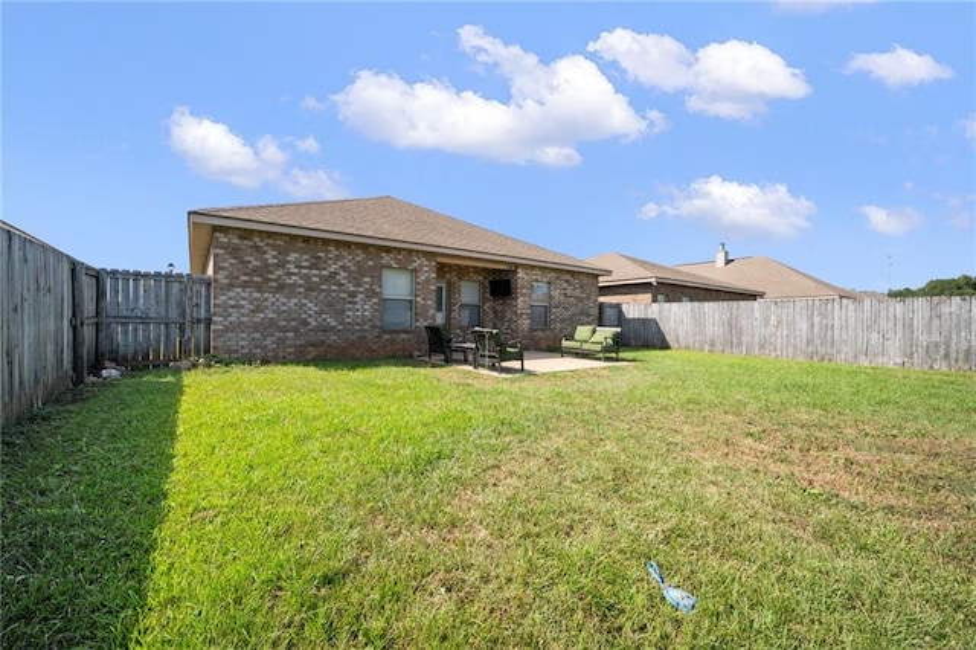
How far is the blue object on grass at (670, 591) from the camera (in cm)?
210.4
